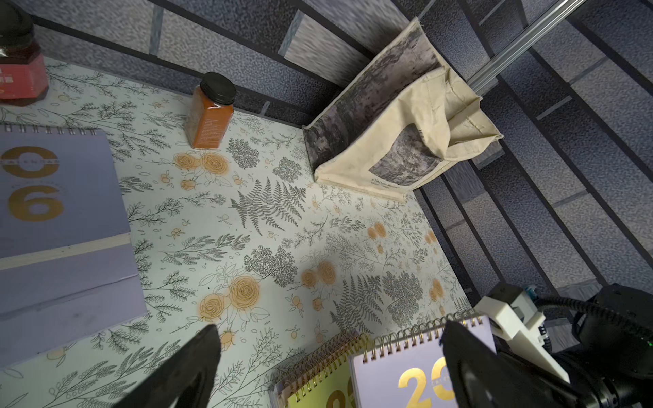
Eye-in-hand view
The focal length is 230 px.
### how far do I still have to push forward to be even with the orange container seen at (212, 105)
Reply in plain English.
270 mm along the approach axis.

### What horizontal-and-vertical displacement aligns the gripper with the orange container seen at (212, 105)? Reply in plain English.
Slide 159 mm left and 58 mm up.

